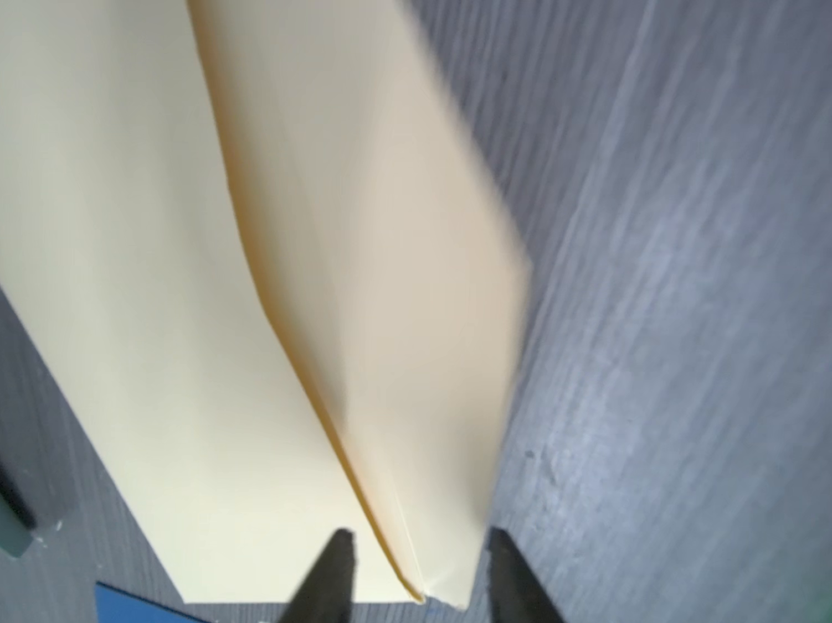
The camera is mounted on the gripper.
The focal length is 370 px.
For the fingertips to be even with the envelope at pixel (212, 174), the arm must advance 1.6 inches.
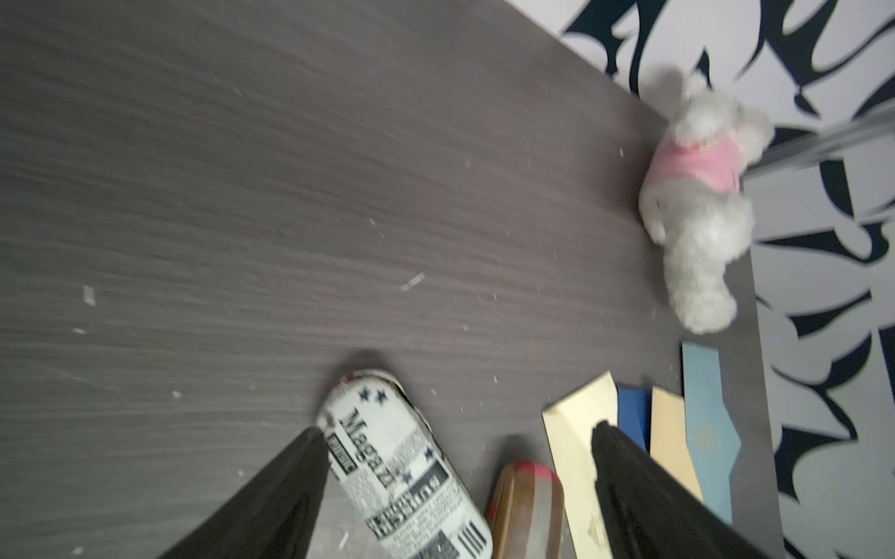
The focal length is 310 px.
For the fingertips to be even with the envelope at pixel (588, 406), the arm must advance 6.8 inches.
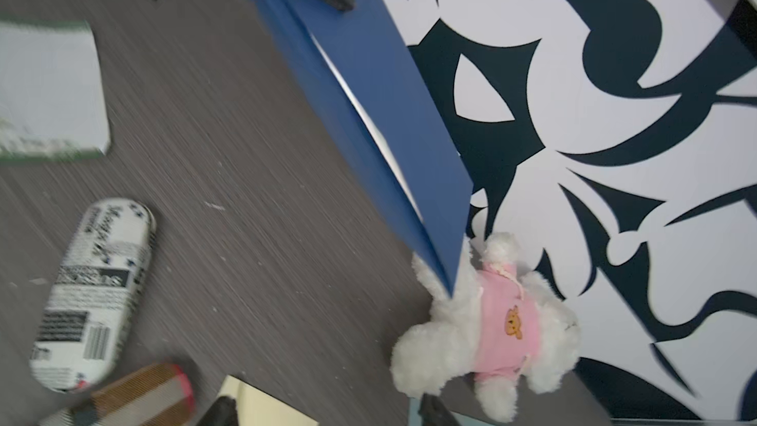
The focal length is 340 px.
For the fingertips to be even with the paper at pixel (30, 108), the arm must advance 11.4 inches.
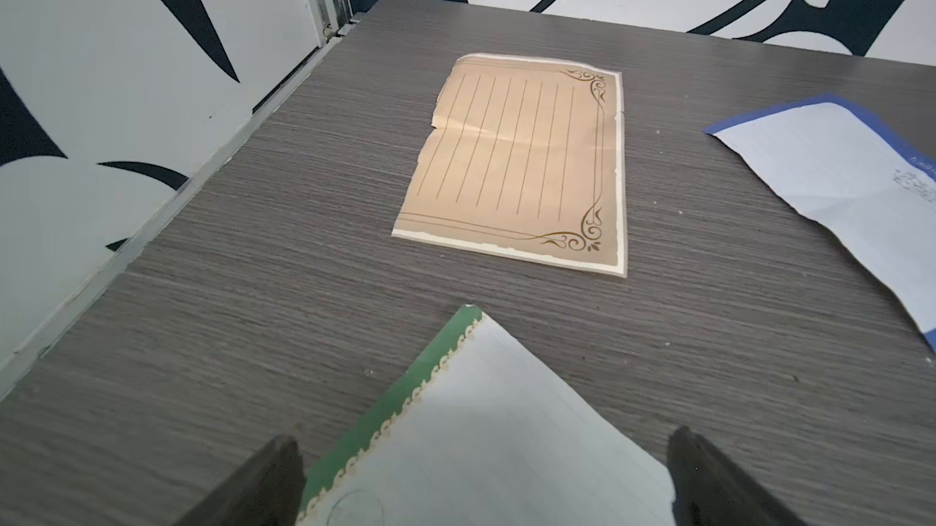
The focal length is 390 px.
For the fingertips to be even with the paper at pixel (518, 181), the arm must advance 6.4 inches.
